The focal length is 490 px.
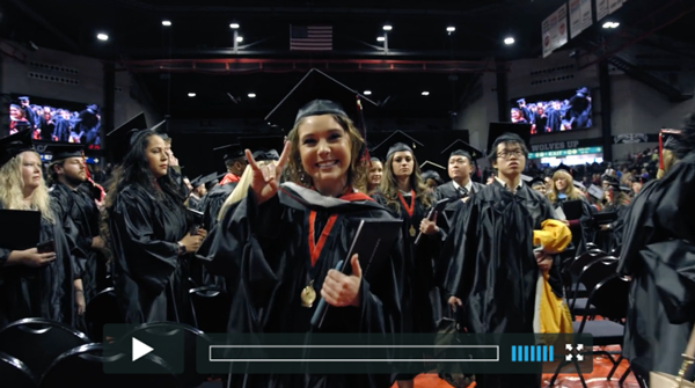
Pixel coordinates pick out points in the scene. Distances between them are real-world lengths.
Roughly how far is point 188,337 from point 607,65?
2322cm

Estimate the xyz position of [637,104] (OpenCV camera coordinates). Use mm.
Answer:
(12345, -3795, 21031)

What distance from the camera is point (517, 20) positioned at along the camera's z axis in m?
19.2

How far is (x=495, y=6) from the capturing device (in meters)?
18.1

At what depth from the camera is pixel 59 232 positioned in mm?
3984

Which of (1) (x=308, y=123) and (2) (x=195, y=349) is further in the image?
(2) (x=195, y=349)

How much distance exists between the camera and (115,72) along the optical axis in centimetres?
2061

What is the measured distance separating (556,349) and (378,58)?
1846 centimetres

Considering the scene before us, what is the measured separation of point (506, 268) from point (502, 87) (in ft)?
68.6

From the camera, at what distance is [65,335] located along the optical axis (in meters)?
2.50

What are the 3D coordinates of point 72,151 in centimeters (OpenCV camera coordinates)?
(-288, -45, 518)

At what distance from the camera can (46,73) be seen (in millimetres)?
19047

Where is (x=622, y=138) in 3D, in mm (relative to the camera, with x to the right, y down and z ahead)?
(11835, -2392, 21266)

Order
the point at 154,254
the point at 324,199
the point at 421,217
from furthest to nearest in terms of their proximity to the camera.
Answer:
1. the point at 421,217
2. the point at 154,254
3. the point at 324,199

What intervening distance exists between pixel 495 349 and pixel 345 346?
2.26 meters

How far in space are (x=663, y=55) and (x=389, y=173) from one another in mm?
22175

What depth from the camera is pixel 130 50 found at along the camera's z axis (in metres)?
19.9

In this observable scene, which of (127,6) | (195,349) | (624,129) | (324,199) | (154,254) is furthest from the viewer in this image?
(624,129)

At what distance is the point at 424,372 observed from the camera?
4.30 meters

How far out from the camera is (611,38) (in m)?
18.2

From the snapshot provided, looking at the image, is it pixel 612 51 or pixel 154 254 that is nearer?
pixel 154 254

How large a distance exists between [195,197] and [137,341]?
6.23m

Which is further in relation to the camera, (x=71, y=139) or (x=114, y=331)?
(x=71, y=139)
